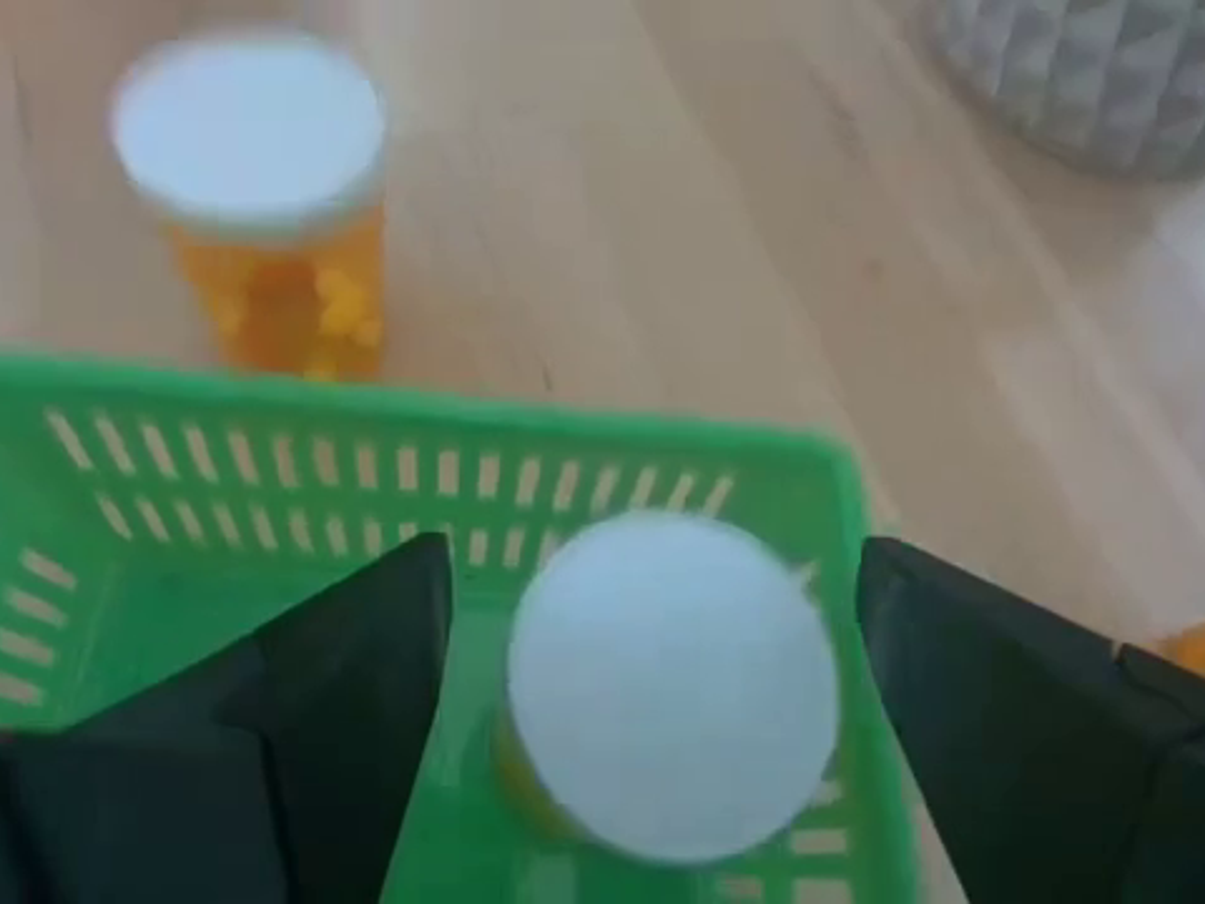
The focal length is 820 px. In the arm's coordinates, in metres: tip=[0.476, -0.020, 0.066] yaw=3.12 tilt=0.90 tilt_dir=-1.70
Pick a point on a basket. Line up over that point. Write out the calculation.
Basket: pixel (31, 505)
Going straight down, the gripper lands at: (653, 589)
Gap right in the picture: about -0.101 m
Gap up in the picture: about 0.023 m
Picture right, in the arm's axes = (cos(yaw), sin(yaw)) = (cos(3.12), sin(3.12)) = (-1.000, 0.022)
Picture up, in the arm's axes = (-sin(yaw), cos(yaw)) = (-0.022, -1.000)
Move = gap right * picture right + gap up * picture up = -0.101 * (-1.000, 0.022) + 0.023 * (-0.022, -1.000) = (0.100, -0.025) m
Goal = tip + move = (0.476, -0.020) + (0.100, -0.025) = (0.576, -0.045) m
Length of the move = sqrt(0.100^2 + (-0.025)^2) = 0.103 m
Lined up to begin with (within 0.02 m)? 0.103 >= 0.02, so no
